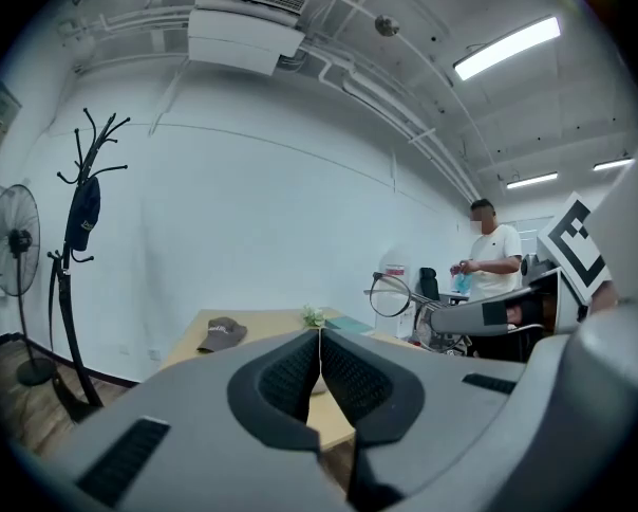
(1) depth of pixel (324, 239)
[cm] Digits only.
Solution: 165.1
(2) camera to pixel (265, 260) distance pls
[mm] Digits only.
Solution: 1360
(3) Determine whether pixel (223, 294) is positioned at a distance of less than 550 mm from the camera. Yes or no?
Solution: no
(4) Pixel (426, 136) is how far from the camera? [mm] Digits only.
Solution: 1937
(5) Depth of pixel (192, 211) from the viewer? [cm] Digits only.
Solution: 110.7
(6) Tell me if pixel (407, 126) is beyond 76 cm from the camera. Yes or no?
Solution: yes
